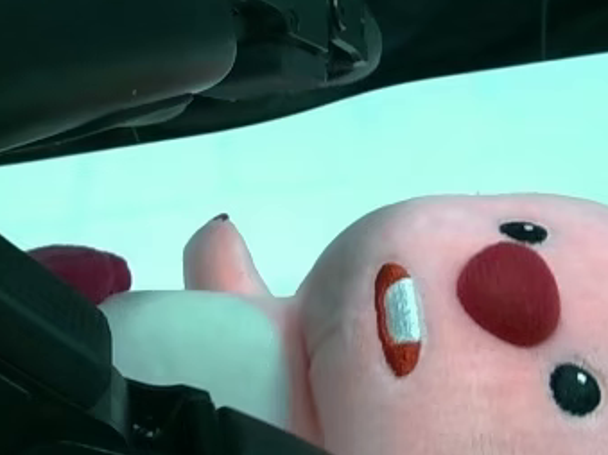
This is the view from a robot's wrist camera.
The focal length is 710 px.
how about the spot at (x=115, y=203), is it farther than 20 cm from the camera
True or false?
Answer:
true
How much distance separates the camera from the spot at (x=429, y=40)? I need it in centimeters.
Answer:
approximately 75.5 cm
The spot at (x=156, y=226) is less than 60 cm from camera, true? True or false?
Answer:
true
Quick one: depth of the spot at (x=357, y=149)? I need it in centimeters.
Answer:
approximately 43.7 cm
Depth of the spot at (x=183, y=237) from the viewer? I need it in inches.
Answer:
approximately 14.6 in
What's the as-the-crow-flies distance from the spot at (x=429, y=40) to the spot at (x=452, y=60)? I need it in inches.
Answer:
approximately 1.3 in
